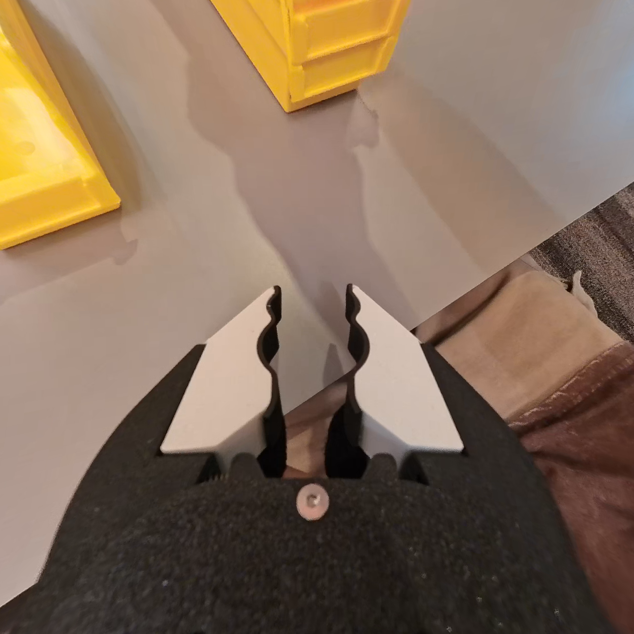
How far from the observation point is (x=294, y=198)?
0.220 m

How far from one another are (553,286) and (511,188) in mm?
126

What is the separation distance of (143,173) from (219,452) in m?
0.233

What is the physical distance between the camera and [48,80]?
160mm

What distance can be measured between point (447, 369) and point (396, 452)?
0.034 meters

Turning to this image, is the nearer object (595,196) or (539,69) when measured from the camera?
(595,196)

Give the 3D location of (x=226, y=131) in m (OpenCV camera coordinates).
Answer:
(-0.077, -0.157, 0.226)

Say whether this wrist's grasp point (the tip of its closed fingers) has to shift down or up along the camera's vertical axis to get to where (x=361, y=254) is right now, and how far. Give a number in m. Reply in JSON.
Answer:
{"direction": "up", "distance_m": 0.037}

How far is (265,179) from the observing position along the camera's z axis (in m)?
0.221

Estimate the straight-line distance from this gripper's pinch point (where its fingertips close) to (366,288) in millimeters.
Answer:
70

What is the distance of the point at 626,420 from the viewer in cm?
22.7

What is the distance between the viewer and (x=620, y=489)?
203mm

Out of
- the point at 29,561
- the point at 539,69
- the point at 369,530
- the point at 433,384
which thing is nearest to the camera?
the point at 369,530

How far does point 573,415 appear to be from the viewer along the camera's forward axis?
0.786 feet

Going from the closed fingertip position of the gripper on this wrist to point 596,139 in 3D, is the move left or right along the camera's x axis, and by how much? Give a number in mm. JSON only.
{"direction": "right", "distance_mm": 297}

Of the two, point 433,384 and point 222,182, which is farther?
point 222,182

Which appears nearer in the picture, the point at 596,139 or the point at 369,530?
the point at 369,530

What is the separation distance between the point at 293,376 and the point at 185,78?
272mm

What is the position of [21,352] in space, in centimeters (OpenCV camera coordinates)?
(-18.7, 2.3, 16.8)

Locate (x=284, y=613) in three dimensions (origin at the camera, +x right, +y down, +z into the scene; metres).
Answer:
(-0.005, 0.042, 0.038)

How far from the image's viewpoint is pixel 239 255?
7.98 inches

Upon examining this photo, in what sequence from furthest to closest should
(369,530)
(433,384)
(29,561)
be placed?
(29,561), (433,384), (369,530)

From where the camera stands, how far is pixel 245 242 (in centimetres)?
20.6

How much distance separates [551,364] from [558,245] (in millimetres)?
1110

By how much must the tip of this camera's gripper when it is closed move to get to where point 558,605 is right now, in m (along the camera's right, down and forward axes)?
(0.036, 0.057, -0.113)

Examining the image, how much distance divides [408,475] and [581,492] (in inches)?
9.88

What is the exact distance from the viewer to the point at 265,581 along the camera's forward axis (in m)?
0.041
